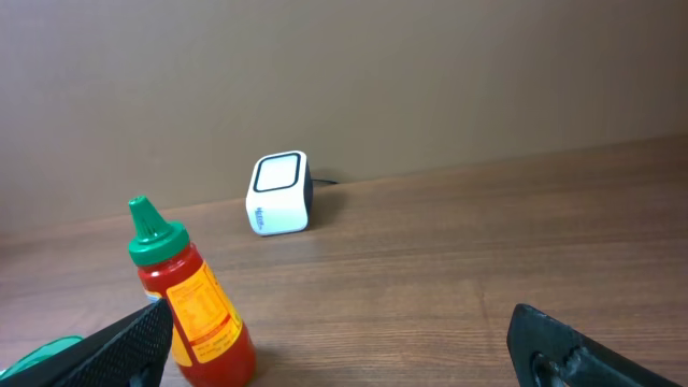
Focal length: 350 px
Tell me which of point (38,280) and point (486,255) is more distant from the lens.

point (38,280)

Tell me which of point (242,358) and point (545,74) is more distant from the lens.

point (545,74)

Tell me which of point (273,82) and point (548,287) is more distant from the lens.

point (273,82)

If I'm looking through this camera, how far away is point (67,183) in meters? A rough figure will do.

approx. 0.72 m

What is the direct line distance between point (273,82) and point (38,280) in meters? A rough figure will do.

approx. 0.50 m

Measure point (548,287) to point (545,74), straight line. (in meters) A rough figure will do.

approx. 0.35 m

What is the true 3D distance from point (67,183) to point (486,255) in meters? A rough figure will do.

approx. 0.81 m

